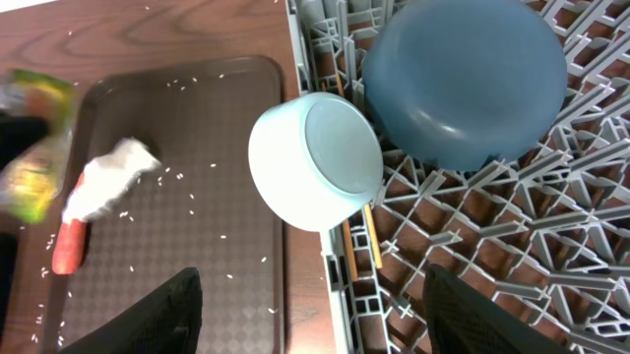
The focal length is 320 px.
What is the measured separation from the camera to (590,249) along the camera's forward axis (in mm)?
316

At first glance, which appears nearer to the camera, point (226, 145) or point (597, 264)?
point (597, 264)

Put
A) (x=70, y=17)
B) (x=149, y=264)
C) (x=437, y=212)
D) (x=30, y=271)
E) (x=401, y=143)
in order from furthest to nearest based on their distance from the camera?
(x=70, y=17) → (x=30, y=271) → (x=149, y=264) → (x=437, y=212) → (x=401, y=143)

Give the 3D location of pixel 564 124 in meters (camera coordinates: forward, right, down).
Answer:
(0.339, 0.271, -0.055)

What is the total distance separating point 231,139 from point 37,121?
20.0 cm

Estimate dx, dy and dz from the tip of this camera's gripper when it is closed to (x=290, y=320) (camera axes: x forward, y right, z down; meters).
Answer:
(0.259, -0.023, 0.126)

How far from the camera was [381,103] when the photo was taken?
1.012 feet

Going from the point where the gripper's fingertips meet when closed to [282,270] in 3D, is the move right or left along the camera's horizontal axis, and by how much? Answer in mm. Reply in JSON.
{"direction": "left", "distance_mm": 34}

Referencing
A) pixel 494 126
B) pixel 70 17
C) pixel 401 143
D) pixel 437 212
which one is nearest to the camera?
pixel 494 126

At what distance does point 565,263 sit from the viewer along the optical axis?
0.31 m

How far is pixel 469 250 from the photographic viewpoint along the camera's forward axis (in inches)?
13.29

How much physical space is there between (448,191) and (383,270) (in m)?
0.11

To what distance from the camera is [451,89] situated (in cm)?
28.4

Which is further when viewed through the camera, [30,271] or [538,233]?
[30,271]

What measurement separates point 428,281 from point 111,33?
0.60 m

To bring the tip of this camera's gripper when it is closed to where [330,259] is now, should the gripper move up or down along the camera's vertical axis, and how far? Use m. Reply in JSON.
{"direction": "down", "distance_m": 0.039}

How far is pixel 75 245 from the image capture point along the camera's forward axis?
394 mm

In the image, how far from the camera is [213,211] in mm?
397

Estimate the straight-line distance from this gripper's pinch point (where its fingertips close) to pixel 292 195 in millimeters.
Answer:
142

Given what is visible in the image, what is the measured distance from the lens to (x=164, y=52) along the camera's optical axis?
481mm

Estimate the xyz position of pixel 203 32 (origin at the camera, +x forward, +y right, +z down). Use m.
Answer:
(0.479, -0.164, -0.215)

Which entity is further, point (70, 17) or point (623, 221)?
point (70, 17)

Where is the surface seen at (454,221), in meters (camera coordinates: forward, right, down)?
(0.347, 0.155, 0.051)

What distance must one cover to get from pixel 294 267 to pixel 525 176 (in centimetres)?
26.4

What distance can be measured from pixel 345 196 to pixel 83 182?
0.38 metres

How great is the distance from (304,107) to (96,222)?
1.152ft

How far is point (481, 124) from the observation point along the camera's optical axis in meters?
0.28
